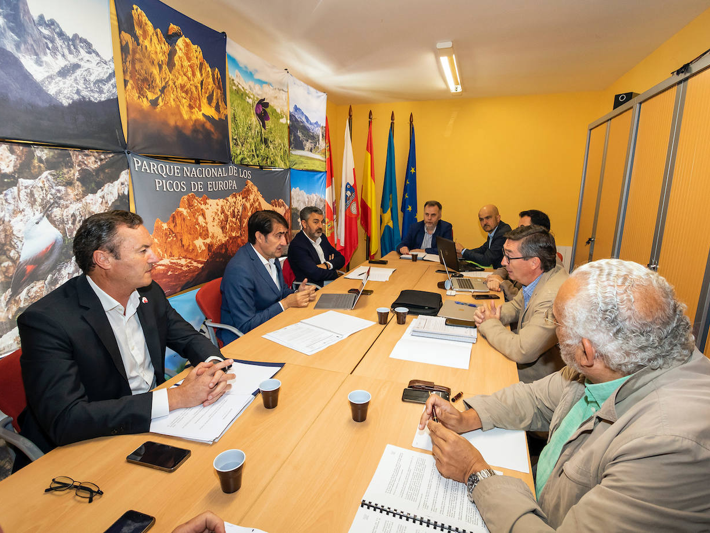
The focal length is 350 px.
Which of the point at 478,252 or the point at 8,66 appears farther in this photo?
the point at 478,252

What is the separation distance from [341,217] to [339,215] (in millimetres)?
120

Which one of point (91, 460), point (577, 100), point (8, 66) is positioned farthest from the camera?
point (577, 100)

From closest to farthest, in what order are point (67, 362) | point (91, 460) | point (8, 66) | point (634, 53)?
point (91, 460)
point (67, 362)
point (8, 66)
point (634, 53)

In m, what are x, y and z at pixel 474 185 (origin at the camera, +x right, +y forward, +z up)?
(1.99, 5.69, 1.33)

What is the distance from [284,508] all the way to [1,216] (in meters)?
2.01

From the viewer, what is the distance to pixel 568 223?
17.4ft

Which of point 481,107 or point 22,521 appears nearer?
point 22,521

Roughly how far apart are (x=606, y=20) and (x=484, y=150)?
104 inches

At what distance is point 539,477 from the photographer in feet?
3.53

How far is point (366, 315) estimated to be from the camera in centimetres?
226

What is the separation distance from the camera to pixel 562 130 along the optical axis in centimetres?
513

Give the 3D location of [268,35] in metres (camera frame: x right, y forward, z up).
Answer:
(-0.83, 3.47, 2.26)

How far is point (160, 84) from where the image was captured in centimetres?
257

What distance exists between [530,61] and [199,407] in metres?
4.61

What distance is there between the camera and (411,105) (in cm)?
582

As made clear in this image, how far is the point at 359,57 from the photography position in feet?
13.0

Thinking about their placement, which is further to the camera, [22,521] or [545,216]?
[545,216]

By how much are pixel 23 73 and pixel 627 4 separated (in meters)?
4.05

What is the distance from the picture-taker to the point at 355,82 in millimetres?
4903

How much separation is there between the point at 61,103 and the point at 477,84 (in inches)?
181

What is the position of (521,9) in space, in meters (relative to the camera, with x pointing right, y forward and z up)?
(1.36, 2.78, 2.09)

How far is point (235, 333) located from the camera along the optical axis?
234 centimetres
